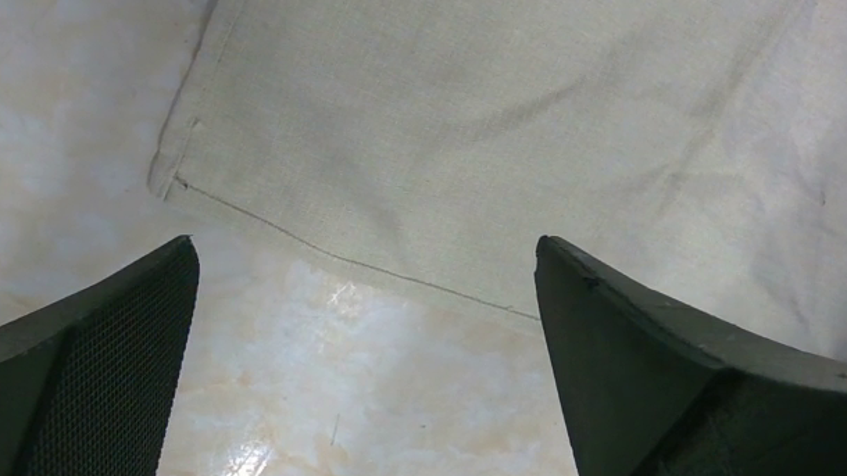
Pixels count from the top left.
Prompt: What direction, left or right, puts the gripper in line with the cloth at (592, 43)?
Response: right

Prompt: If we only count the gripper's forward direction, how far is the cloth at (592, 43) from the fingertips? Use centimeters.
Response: 14.8

